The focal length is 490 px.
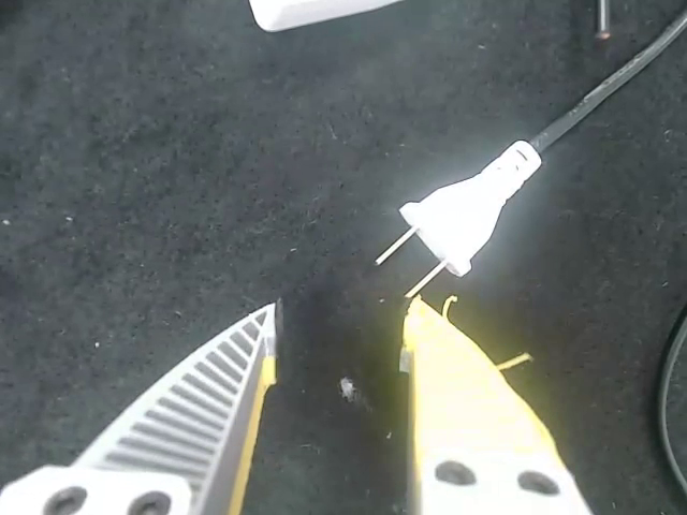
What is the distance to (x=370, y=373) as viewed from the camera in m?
0.14

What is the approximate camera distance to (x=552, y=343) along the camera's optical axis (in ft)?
0.49

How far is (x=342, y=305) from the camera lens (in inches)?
5.48

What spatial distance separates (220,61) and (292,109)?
2.2 cm

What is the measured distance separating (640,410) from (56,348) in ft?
0.57

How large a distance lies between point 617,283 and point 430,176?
0.07 meters

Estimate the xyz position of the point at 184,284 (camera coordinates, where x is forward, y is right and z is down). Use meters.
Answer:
(0.134, -0.040, 0.009)

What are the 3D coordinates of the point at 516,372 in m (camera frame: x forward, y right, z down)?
(0.148, 0.056, 0.037)

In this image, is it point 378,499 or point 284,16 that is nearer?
point 284,16

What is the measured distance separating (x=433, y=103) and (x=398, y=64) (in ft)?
0.05

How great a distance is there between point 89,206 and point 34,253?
0.02 metres

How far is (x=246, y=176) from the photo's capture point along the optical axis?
0.13 meters

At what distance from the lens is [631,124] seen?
0.473 feet

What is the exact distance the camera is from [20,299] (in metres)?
0.13

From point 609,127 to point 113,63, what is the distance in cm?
13.9

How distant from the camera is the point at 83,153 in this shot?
0.13 metres

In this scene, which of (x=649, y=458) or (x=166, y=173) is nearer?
(x=166, y=173)

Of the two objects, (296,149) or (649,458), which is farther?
(649,458)

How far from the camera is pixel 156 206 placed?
0.13 m

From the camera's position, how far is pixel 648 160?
14.6 centimetres

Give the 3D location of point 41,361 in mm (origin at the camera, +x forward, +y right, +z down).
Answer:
(132, -78, 30)
